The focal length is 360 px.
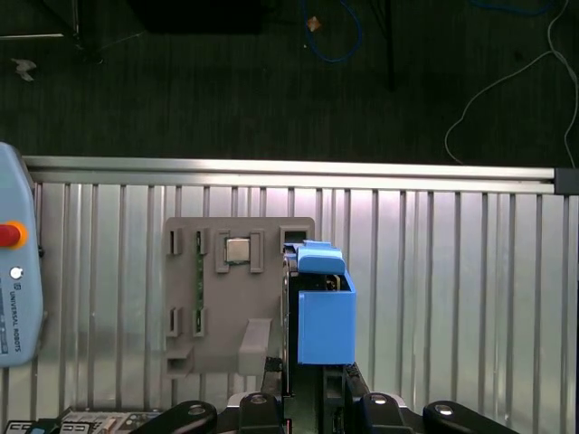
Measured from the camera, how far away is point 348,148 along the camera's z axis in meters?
1.32

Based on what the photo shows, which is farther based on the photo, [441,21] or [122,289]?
[441,21]

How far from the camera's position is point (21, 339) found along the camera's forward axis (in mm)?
463

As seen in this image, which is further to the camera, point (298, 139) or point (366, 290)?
point (298, 139)

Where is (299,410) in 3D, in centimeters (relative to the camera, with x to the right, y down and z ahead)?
(0.4, 6.7, 12.7)

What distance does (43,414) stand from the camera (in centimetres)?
50.1

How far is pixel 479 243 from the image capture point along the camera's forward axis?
1.672 feet

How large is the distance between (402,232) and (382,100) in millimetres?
957

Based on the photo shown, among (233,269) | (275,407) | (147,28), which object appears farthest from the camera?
(147,28)

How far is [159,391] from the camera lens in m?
0.50

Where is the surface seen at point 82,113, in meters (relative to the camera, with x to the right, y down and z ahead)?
(-0.761, -0.397, 1.305)

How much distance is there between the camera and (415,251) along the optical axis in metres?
0.51

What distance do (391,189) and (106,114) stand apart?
1.19m

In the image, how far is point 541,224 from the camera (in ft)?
1.68

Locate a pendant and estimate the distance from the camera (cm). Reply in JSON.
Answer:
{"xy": [14, 281], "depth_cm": 46.0}

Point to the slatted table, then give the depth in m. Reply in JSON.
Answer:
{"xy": [469, 298], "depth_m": 0.508}

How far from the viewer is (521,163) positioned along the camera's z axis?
1340mm

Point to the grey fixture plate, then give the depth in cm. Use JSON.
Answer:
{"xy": [222, 302], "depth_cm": 49.4}

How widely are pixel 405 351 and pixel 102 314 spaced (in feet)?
1.42

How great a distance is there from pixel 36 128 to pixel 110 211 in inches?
43.33
